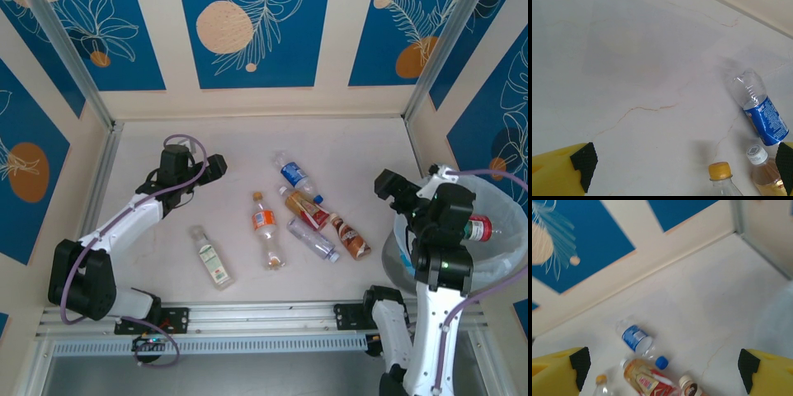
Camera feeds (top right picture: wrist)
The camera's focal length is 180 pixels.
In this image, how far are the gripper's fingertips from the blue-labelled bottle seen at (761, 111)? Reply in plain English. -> Measured from the fingertips, the blue-labelled bottle seen at (761, 111) is 26.6 centimeters away.
